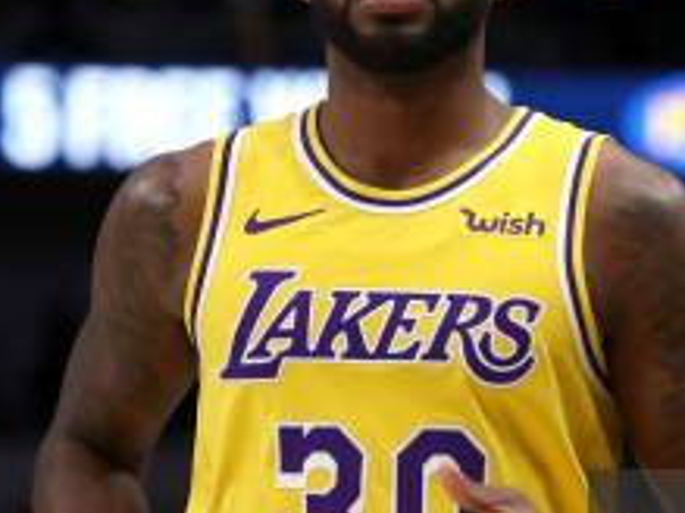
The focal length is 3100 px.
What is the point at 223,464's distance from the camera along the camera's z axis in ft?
13.3

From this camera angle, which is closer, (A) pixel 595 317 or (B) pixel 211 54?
(A) pixel 595 317

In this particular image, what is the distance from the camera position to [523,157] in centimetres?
416

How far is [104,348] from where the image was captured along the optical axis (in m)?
4.30

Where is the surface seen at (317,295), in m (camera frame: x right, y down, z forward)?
(-0.03, 0.05, 4.03)

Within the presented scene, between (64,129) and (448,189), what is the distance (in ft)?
37.9

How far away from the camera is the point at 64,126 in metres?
15.5

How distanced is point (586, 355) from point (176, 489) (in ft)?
48.3

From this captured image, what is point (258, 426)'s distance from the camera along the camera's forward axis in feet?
13.2

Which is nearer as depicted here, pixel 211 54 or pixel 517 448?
pixel 517 448

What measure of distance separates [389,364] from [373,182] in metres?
0.30

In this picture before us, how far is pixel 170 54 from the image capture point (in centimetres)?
1588

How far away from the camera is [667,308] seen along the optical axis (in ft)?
13.2

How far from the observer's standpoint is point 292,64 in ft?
51.4

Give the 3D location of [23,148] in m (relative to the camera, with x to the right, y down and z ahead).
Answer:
(-1.60, -0.54, 15.63)

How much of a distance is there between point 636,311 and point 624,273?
0.17ft

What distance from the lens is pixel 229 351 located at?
405 cm

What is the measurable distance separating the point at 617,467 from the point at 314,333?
45 centimetres

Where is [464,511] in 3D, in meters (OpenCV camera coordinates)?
(0.15, 0.30, 3.70)

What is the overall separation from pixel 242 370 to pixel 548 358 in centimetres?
40

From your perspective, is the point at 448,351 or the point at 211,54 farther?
the point at 211,54
